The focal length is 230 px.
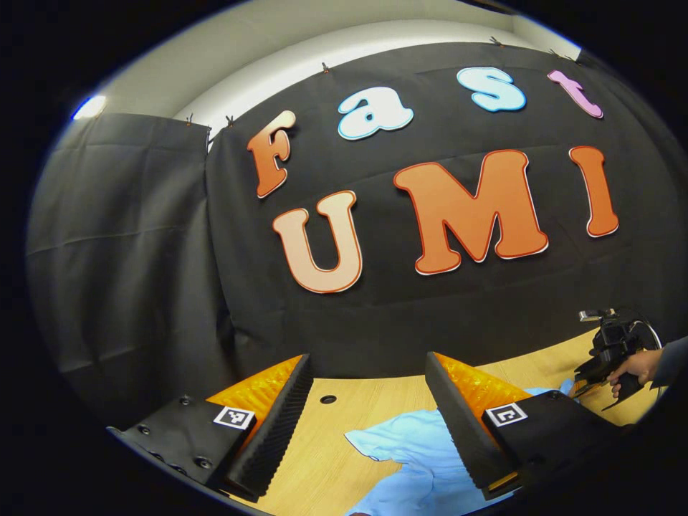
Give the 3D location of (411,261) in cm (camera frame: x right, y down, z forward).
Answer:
(17.8, 1.0, 59.0)

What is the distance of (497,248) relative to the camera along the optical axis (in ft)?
1.590

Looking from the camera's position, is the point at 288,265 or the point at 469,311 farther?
the point at 288,265

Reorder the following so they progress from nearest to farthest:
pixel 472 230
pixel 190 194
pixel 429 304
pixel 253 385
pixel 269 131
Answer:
pixel 253 385 → pixel 472 230 → pixel 429 304 → pixel 269 131 → pixel 190 194

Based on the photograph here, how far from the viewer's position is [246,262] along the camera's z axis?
0.858m

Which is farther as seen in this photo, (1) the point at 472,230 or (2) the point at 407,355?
(2) the point at 407,355

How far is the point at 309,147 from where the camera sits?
2.185 feet

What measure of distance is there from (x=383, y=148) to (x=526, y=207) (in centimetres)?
43.0

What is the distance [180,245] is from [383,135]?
3.113ft

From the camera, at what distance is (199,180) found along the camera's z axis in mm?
919

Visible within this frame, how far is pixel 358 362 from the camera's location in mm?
718

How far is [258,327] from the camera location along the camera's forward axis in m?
0.891

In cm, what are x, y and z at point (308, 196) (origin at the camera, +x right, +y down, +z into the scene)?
(-11.4, -22.0, 69.0)

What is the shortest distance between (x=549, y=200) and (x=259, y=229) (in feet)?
3.037

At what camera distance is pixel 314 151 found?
0.661m

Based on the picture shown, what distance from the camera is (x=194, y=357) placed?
2.585 feet

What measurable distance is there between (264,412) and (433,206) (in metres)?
0.580
